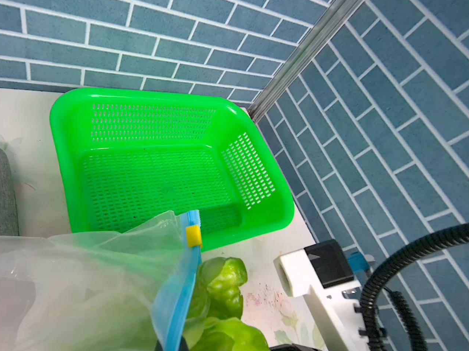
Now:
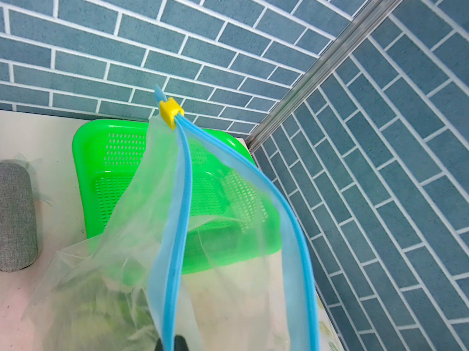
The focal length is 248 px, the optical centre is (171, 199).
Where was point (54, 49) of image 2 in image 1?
[23, 8]
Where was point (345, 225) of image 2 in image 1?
[360, 195]
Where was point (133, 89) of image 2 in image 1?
[119, 54]
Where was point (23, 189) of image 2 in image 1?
[0, 171]
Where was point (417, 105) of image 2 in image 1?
[447, 50]
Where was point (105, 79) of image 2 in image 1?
[86, 43]
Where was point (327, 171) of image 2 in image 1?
[339, 137]
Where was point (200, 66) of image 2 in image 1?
[194, 22]
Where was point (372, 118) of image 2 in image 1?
[391, 71]
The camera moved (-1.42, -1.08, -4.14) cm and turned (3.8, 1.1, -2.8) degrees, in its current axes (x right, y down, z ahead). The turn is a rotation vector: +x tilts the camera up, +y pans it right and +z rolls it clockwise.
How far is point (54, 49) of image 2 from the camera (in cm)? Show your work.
Same point in image 1: (23, 8)
Lens distortion: small, but non-square pixels can throw off triangulation
Depth by eye ≈ 41.1 cm
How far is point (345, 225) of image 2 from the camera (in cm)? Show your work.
Same point in image 1: (360, 195)
Lens distortion: small
Corrected for the turn = (360, 195) rotated by (-3.8, -1.1, 2.8) degrees = (353, 220)
Disparity in x = 353 - 345 = 8 px, too small to triangulate
Depth by eye ≈ 58.6 cm
